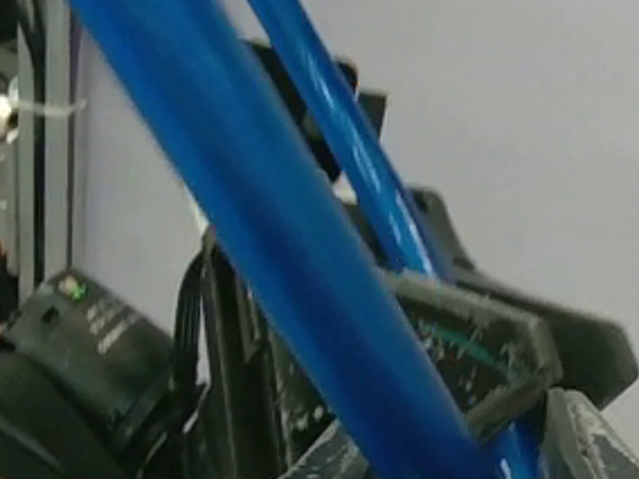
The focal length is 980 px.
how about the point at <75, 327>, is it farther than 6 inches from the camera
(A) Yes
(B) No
A

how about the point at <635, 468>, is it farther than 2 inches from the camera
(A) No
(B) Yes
B

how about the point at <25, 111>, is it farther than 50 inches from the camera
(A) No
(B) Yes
A

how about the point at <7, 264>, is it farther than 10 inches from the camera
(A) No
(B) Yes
B

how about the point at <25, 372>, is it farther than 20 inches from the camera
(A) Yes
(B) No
B

